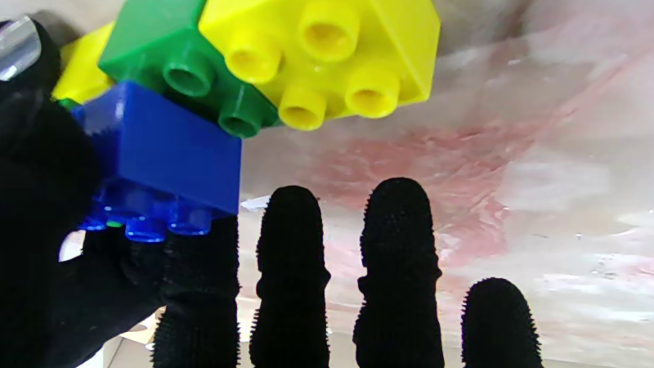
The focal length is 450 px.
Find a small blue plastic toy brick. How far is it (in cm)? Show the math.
Position in the image: (169, 154)
Opposite edges: (154, 92), (165, 236)
Apparent size = sqrt((165 - 154)**2 + (236 - 92)**2) = 144 px
True size ~ 3.2 cm
Depth = focal length * true size / apparent size = 450 * 3.2 / 144 = 10.0 cm
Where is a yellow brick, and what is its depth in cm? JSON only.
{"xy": [318, 20], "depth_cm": 6.8}
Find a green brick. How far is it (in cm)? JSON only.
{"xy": [158, 55], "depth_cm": 8.8}
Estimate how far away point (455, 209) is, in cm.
16.6
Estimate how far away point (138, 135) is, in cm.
9.0
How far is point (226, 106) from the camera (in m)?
0.10
